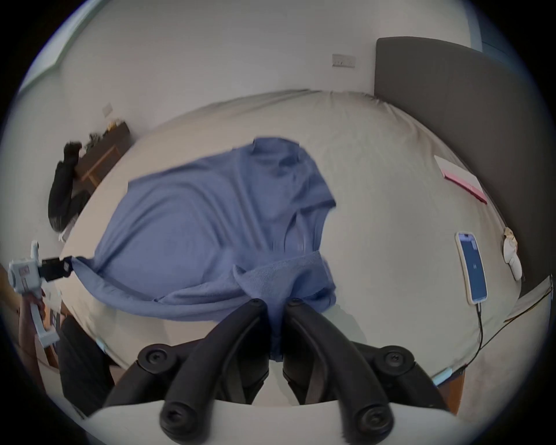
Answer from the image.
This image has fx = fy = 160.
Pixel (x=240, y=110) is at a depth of 0.757 meters.
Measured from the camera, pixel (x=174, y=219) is 0.328 meters away.
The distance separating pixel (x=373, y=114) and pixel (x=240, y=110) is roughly 0.689 meters.
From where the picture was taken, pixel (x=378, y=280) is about 0.204 meters away.
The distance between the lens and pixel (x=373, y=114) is 0.582 meters.
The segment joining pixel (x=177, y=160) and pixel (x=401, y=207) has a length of 0.687 meters.
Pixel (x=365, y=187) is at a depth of 0.311 meters.
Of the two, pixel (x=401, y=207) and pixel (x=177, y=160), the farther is pixel (x=177, y=160).
